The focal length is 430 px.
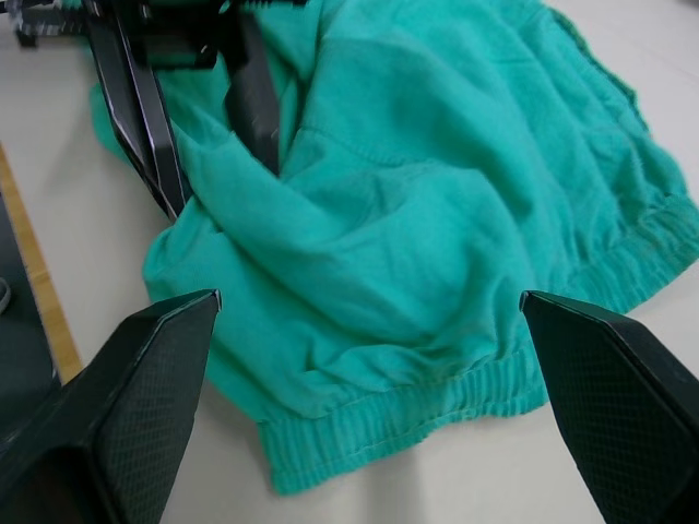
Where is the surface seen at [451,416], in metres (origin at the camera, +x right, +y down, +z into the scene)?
(0.031, 0.049, 0.131)

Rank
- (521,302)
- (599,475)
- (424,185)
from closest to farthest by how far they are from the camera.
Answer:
(599,475), (521,302), (424,185)

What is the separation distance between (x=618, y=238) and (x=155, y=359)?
0.178 meters

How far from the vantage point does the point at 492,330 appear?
0.125 m

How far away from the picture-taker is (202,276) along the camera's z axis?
126mm

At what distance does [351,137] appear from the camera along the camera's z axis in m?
0.161

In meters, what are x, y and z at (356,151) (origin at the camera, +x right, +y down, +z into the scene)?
(0.002, -0.040, 0.158)

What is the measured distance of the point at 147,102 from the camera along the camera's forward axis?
5.27 inches

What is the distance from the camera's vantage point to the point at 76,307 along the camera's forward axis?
0.152 m

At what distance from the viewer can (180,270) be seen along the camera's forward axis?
12.7 centimetres

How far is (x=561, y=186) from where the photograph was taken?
17.9 centimetres

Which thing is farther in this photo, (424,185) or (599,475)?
(424,185)

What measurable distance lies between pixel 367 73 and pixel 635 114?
15.2cm

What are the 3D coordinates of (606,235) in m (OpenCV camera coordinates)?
(0.106, -0.010, 0.175)

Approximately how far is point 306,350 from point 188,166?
6.6 centimetres

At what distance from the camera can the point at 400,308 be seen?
0.409 ft

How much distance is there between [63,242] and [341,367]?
129 millimetres

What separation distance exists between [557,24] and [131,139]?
256 mm

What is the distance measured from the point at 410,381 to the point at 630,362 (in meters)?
0.069

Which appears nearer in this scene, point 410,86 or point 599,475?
point 599,475

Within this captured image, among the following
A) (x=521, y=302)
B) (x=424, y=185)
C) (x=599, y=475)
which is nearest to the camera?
(x=599, y=475)

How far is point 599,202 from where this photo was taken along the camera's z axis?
18.0 cm

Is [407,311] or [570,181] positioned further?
[570,181]
